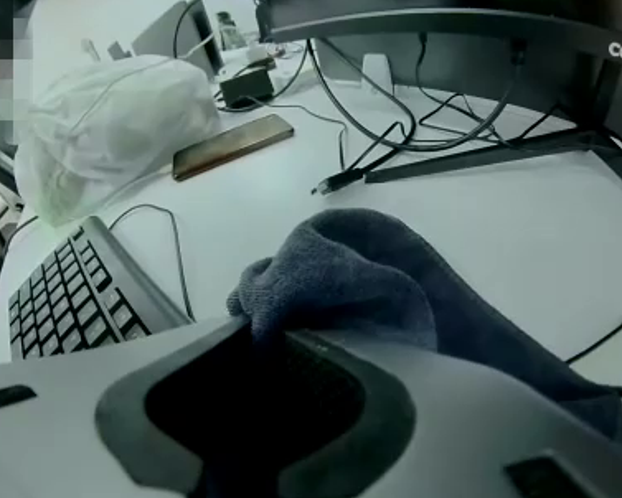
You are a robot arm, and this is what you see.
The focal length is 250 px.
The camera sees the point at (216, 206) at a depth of 21 cm.
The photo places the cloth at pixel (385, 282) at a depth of 11 cm.
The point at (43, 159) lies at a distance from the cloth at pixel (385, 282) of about 38 cm.
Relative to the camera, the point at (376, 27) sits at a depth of 14 cm.
